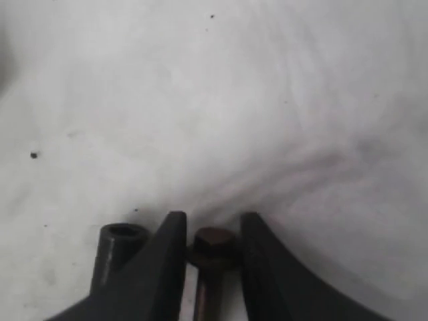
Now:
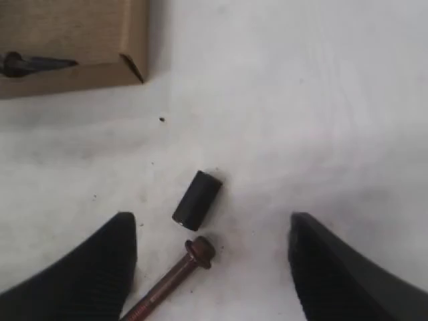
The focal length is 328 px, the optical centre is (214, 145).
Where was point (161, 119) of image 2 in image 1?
[33, 155]
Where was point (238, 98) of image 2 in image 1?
[129, 83]
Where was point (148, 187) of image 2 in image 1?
[50, 261]
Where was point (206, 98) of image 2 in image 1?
[85, 99]
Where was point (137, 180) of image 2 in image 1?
[34, 255]
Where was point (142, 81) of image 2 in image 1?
out of view
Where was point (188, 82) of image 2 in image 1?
[51, 82]
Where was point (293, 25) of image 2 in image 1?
out of view
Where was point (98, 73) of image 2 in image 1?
out of view
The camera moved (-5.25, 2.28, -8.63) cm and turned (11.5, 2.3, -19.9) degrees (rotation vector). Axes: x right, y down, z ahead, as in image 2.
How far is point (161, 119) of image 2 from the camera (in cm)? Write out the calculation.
Same point in image 1: (33, 155)
Lens distortion: small
With the camera's turn undone = (33, 155) rotated by (-11.5, -2.3, 19.9) degrees = (10, 154)
Shift in x = 10 - 161 = -151 px
Pixels from centre = 10 - 214 = -204 px
Depth = (focal length * move right - pixels from centre * move ahead) / shift = (328 * (-5.25) - (-204) * (-8.63)) / (-151) = (-1722 - 1760.52) / (-151) = -3482.52 / (-151) = 23.1 cm
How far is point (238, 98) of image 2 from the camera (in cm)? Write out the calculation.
Same point in image 1: (129, 83)
Lens distortion: small
With the camera's turn undone = (129, 83) rotated by (-11.5, -2.3, 19.9) degrees = (132, 121)
Shift in x = 132 - 238 = -106 px
Pixels from centre = 132 - 214 = -82 px
Depth = (focal length * move right - pixels from centre * move ahead) / shift = (328 * (-5.25) - (-82) * (-8.63)) / (-106) = (-1722 - 707.66) / (-106) = -2429.66 / (-106) = 22.9 cm
